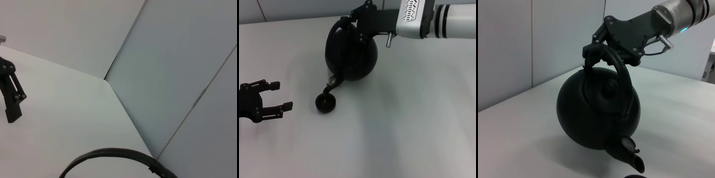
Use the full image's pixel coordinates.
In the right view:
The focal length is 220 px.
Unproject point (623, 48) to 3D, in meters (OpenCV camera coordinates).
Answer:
(0.041, -0.057, 0.313)

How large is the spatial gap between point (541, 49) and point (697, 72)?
0.547 meters

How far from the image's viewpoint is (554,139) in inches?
15.91

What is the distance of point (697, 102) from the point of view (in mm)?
619

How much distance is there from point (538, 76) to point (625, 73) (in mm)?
384

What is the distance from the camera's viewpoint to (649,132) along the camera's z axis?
458 millimetres

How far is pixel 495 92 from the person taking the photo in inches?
19.51

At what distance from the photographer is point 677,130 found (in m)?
0.477

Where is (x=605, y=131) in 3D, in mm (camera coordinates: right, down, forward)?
(15, 55, 296)

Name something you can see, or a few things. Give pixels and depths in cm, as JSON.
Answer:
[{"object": "teapot", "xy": [596, 115], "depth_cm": 29.5}]

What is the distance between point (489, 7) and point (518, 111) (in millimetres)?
210

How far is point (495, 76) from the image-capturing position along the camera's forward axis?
48.4cm

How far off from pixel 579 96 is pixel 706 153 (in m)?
0.271

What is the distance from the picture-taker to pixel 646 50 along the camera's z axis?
84.7cm

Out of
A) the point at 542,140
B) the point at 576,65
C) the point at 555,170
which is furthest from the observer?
the point at 576,65

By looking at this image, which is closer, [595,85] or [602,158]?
[595,85]

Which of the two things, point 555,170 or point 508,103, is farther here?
point 508,103

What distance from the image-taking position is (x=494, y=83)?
48.7 centimetres
